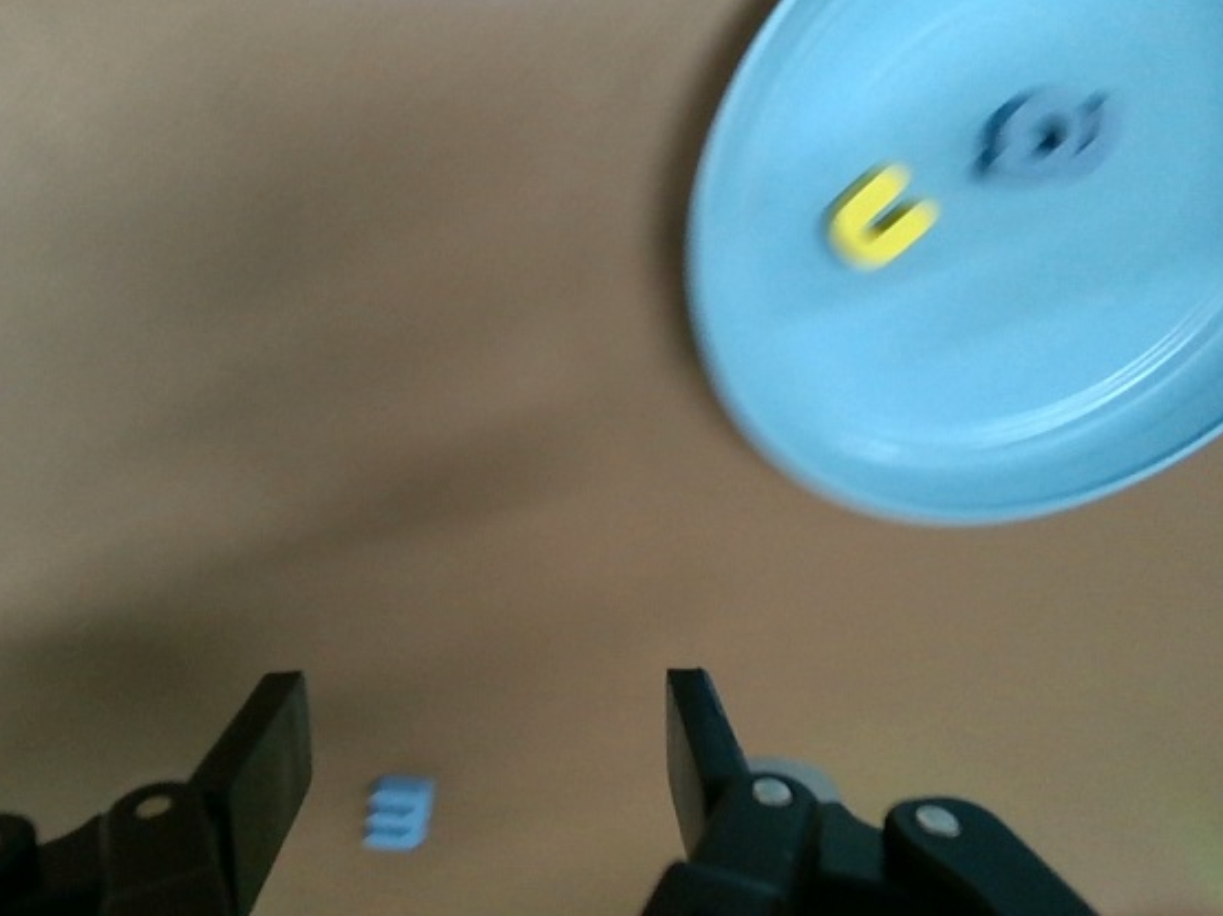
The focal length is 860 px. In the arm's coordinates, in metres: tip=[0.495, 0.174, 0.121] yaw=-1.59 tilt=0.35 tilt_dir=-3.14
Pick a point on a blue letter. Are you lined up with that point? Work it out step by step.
Blue letter: at (1043, 135)
Going straight down, the gripper lands at: (502, 397)
Offset right in the image ~ 0.154 m
Offset up in the image ~ 0.083 m
Image right, in the arm's axes = (cos(yaw), sin(yaw)) = (cos(-1.59), sin(-1.59)) = (-0.019, -1.000)
Image up, in the arm's axes = (-sin(yaw), cos(yaw)) = (1.000, -0.019)
Move = offset right * image right + offset up * image up = 0.154 * (-0.019, -1.000) + 0.083 * (1.000, -0.019) = (0.080, -0.156) m
Target = tip + move = (0.495, 0.174) + (0.080, -0.156) = (0.575, 0.018) m
Length of the move = sqrt(0.080**2 + (-0.156)**2) = 0.175 m
Lined up (within 0.02 m)? 0.175 >= 0.02, so no
